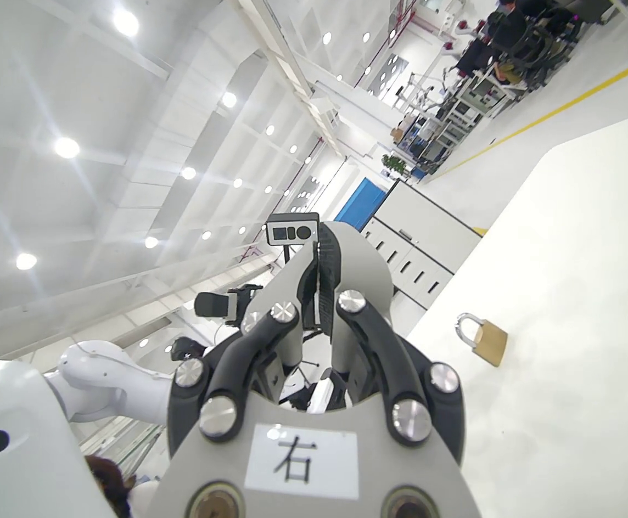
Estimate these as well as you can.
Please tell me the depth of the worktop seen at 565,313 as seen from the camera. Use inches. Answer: ~10.4 in
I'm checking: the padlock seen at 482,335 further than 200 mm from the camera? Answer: yes
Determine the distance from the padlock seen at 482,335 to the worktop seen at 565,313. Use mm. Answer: ~85 mm
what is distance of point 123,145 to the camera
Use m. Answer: ~3.304 m
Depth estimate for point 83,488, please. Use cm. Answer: ~31.5 cm
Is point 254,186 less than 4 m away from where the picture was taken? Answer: no
